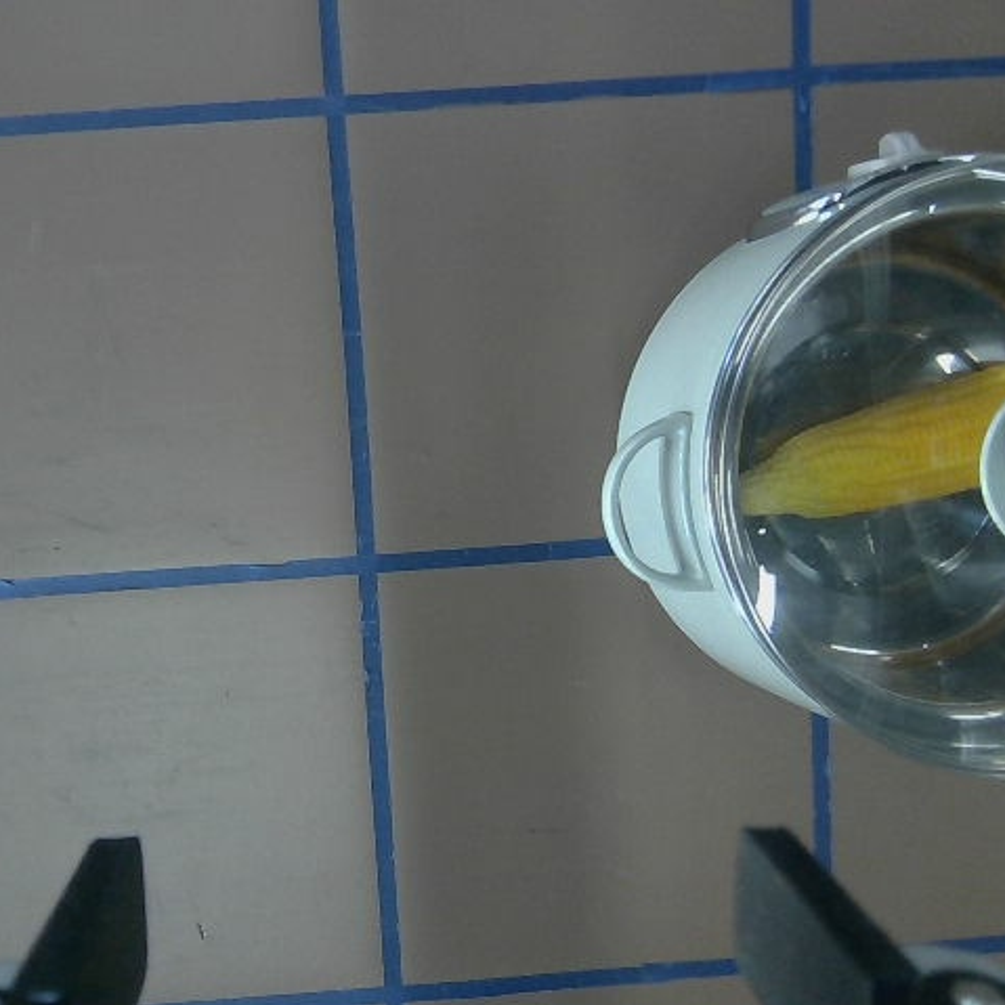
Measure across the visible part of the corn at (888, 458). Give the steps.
Real size ≈ 4.4 cm
Edges: (872, 405), (901, 502)
Apparent size = sqrt((901 - 872)^2 + (502 - 405)^2) = 101 px
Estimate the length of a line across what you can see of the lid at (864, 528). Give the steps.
Real size ≈ 21.6 cm
Edges: (864, 187), (864, 729)
Apparent size = 729 - 187 = 542 px
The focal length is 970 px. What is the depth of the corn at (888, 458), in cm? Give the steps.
Depth = focal length * real size / apparent size = 970 * 4.4 / 101 = 42.3 cm
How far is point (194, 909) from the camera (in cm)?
52.3
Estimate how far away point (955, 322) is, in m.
0.45
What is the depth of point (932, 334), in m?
0.46
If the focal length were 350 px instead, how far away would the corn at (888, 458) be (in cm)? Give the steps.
Depth = focal length * real size / apparent size = 350 * 4.4 / 101 = 15.2 cm
